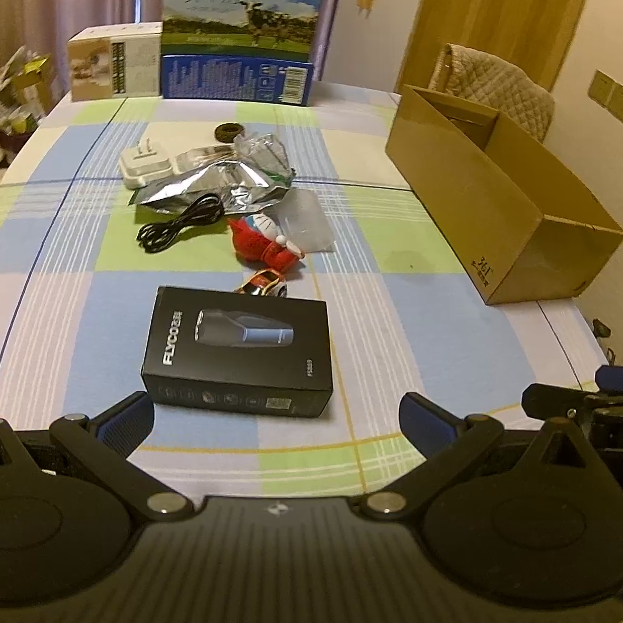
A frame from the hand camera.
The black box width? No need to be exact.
Approx. 3 inches.
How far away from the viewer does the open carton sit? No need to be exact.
Approx. 14 inches.
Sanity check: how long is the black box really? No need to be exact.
Approx. 5 inches.
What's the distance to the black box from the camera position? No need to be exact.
Approx. 10 inches.
